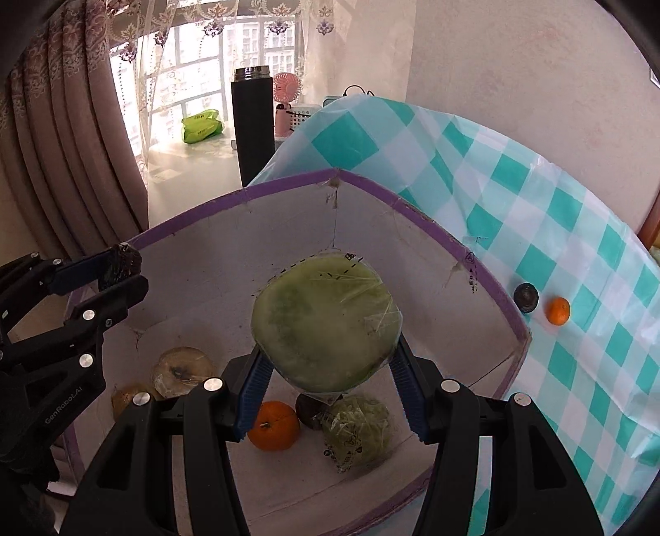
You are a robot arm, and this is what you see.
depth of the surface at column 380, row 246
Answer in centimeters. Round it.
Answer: 27 centimeters
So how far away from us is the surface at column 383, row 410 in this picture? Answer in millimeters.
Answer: 176 millimeters
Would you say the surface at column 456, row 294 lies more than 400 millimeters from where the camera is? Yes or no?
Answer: no
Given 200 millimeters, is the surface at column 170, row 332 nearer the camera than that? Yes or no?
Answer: no
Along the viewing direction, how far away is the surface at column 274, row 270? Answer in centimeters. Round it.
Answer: 31 centimeters
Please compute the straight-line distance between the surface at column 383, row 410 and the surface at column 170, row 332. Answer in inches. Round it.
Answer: 10 inches
